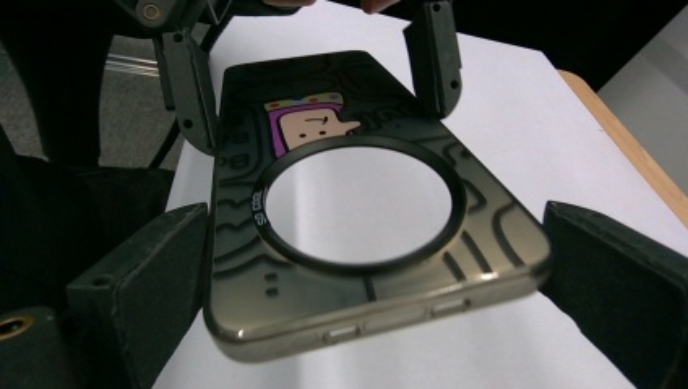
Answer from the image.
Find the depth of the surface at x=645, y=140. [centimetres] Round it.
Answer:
136 centimetres.
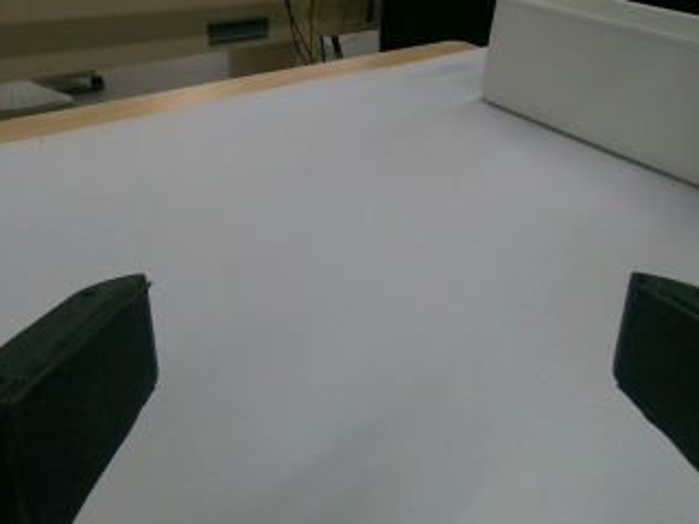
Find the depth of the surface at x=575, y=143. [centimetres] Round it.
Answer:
41 centimetres.
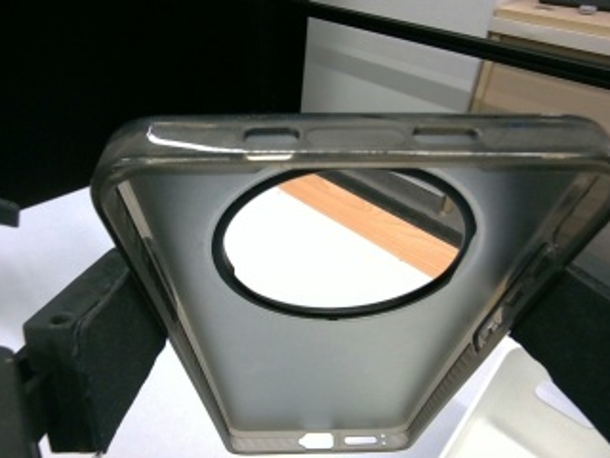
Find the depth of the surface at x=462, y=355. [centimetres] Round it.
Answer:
10 centimetres.
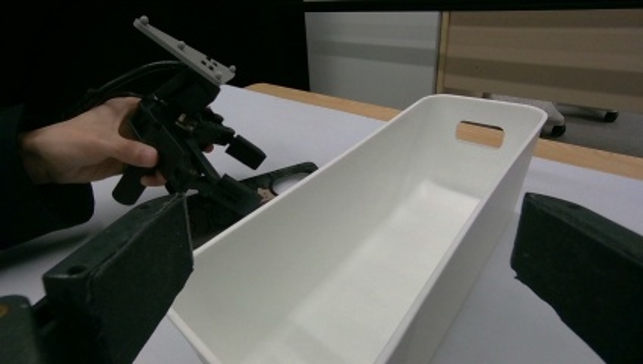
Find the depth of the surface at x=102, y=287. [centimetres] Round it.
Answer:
6 centimetres.
